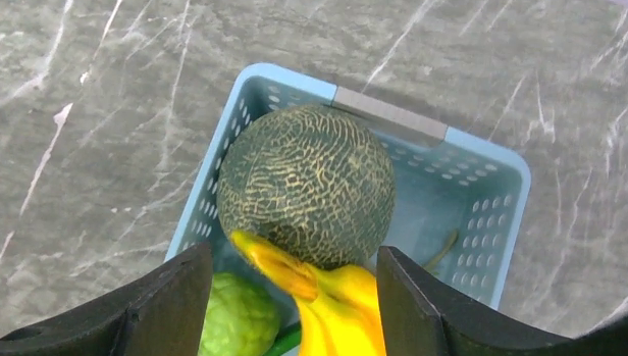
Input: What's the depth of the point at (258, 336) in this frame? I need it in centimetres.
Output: It's 28.7 centimetres away.
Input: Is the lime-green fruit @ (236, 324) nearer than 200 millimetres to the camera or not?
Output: nope
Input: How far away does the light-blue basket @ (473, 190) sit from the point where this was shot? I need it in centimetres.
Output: About 36.2 centimetres from the camera.
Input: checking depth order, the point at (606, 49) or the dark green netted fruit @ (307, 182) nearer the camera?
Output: The dark green netted fruit @ (307, 182), I think.
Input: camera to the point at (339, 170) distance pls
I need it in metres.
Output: 0.252 metres.
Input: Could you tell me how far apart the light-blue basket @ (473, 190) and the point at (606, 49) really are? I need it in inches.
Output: ~7.9 inches
